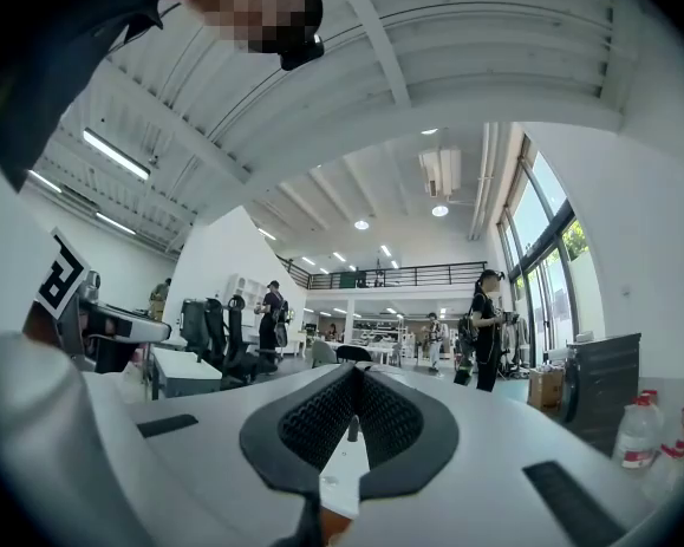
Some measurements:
### depth of point (241, 158)
[metres]
1.68 metres

### Distance of point (331, 123) from the lens, in metres?
1.27 metres

### Which of point (468, 149) and point (364, 168) is the camera farther from?
point (364, 168)

### Say whether point (370, 245) is located less than 11 metres from the camera that shot this. (yes/no)
yes

### How far does the camera sit from point (308, 239), in metres?
8.38 metres

### Estimate the real-world distance between point (370, 245) and point (364, 168). [metres]
2.93 metres

